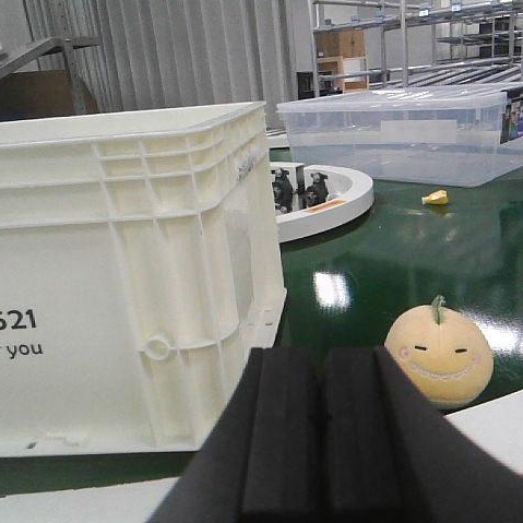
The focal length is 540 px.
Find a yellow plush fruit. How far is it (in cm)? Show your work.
Location: (439, 347)
Edge pixels: (406, 311), (479, 392)
Apparent size = √((479 - 406)² + (392 - 311)²) = 109 px
True size ≈ 8.0 cm
Distance from the camera = focal length × true size / apparent size = 540 × 8.0 / 109 = 39.6 cm
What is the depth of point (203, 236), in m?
0.34
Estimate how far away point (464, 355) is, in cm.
38.1
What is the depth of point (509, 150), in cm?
105.5
